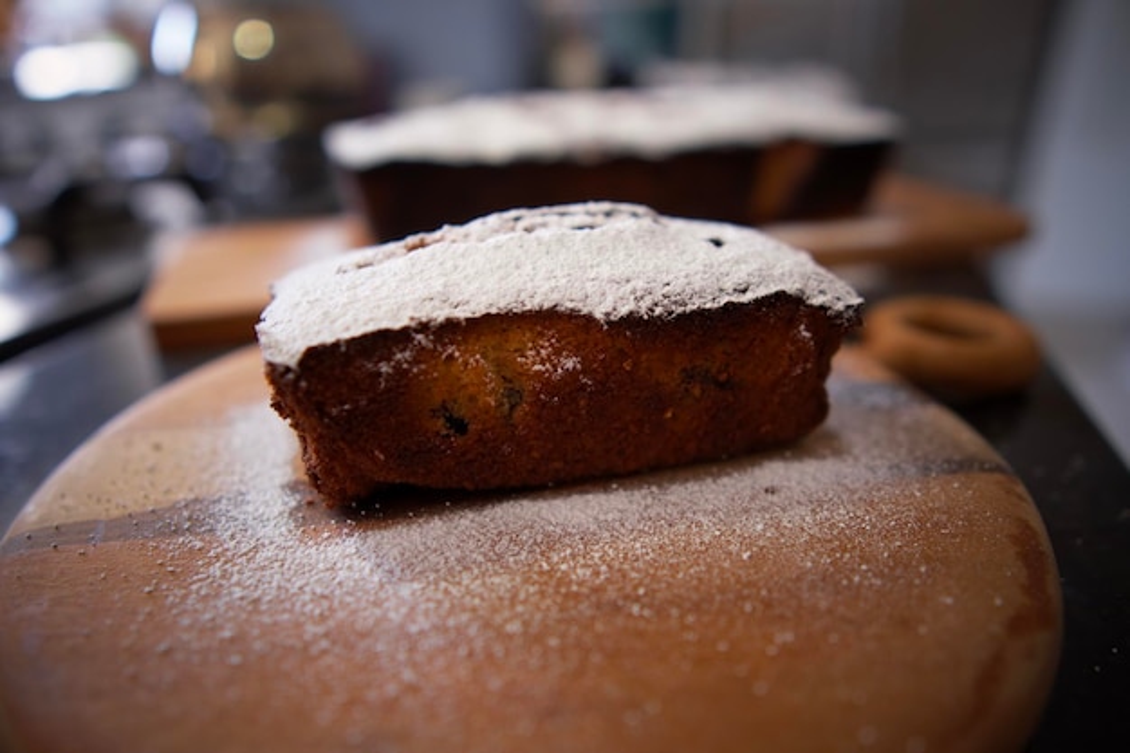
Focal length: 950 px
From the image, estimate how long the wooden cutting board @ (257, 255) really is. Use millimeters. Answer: 413 millimeters.
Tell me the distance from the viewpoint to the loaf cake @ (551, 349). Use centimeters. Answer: 25 centimeters.
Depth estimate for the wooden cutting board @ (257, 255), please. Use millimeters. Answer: 457 millimeters.
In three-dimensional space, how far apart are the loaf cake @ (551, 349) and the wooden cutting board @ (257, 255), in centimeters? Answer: 26 centimeters.
